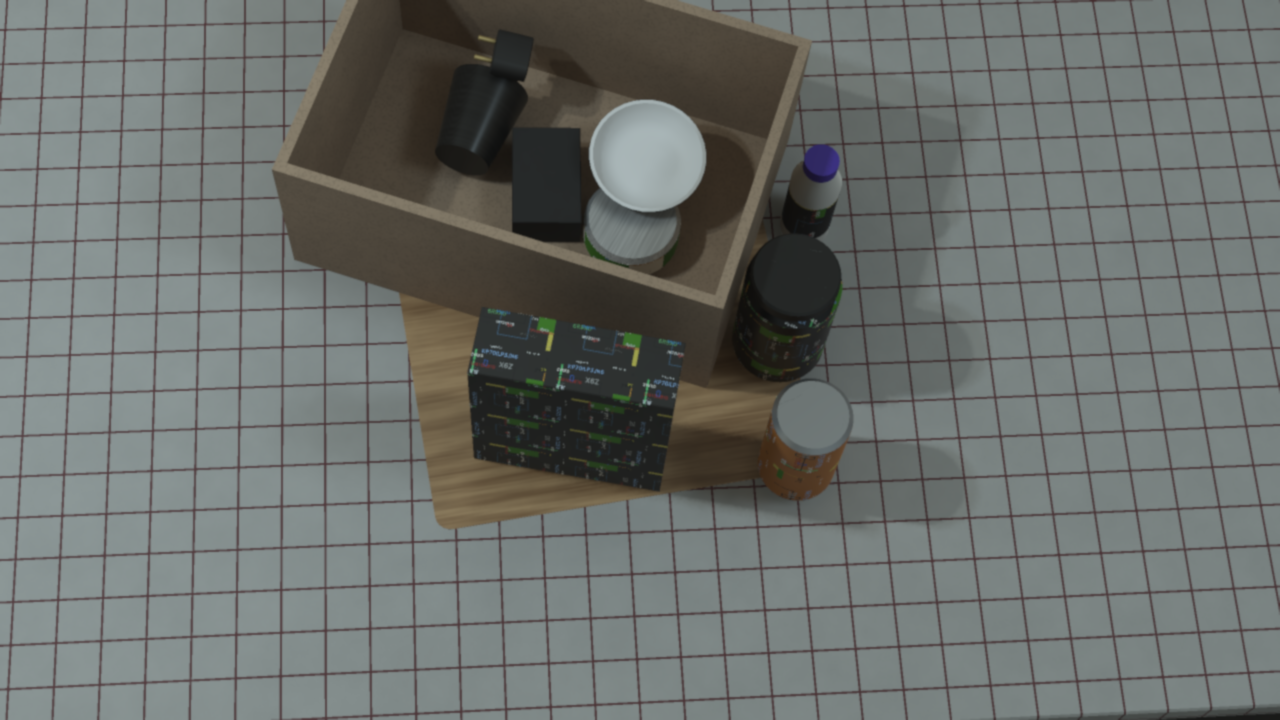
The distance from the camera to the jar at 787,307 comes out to 1.66m.
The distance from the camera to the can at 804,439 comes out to 1.64m.
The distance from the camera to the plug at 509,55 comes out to 1.80m.
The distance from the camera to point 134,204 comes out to 1.83m.
